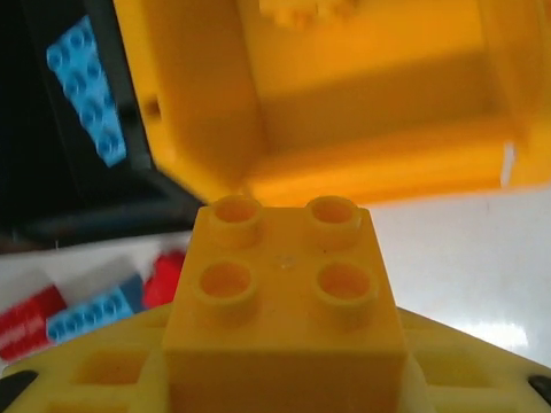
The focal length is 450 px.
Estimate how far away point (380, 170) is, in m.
0.160
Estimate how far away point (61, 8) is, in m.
0.236
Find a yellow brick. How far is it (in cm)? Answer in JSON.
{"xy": [284, 334], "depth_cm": 6.0}
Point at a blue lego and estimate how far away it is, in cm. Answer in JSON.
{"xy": [72, 56], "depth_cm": 21.6}
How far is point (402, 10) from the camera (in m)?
0.183
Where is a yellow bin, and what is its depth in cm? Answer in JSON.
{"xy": [365, 45], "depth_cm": 19.1}
